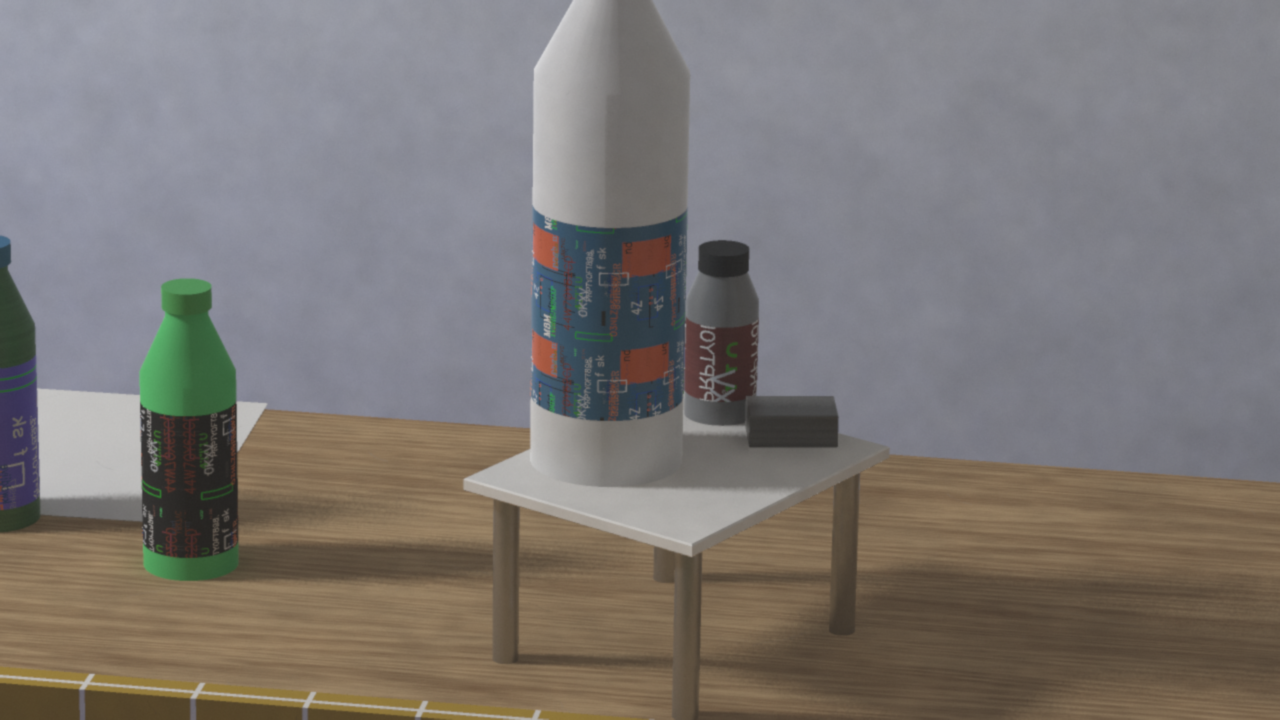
**Say which is more distant from the camera: pixel 947,33 or the bottle located at 721,336.**
pixel 947,33

**Quick one: depth of the block located at 791,421, in feet? Roughly is fine. Digits only.**
9

**Order pixel 1132,426 and pixel 203,560 by distance to the camera: which is closest?**
pixel 203,560

**Tell me the distance from the camera to pixel 691,570. (in feet) Roughly is fine. Digits only.**
8

**Give the depth of pixel 1127,498 relative to the camera. (in feet) Roughly is fine. Digits only.**
10

